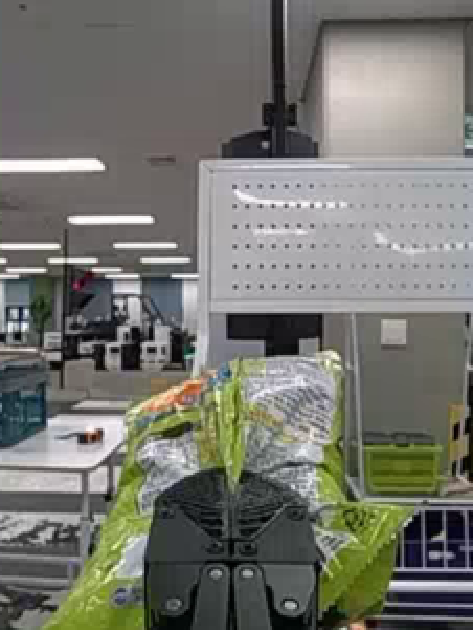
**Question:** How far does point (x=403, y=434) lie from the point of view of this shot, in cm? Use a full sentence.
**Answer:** From where the picture was taken, point (x=403, y=434) is about 203 cm away.

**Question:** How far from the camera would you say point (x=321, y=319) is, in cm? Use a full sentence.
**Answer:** The camera is separated from point (x=321, y=319) by 160 cm.

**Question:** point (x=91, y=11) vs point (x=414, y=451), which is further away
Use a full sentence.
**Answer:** Of the pair point (x=91, y=11) and point (x=414, y=451), the one farther out is point (x=91, y=11).

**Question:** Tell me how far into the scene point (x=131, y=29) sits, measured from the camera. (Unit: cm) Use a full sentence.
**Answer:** Point (x=131, y=29) has a depth from the camera of 236 cm.

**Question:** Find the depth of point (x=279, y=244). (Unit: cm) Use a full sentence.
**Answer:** From the lens, point (x=279, y=244) is about 56 cm away.

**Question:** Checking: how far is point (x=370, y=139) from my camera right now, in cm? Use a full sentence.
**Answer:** Looking through the camera, point (x=370, y=139) is about 221 cm away.

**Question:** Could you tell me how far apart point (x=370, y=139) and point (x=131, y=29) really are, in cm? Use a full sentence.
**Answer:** Measured in 3D, the distance from point (x=370, y=139) to point (x=131, y=29) is 139 cm.

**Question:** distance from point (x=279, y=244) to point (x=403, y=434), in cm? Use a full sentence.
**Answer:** The distance separating point (x=279, y=244) and point (x=403, y=434) is roughly 175 cm.

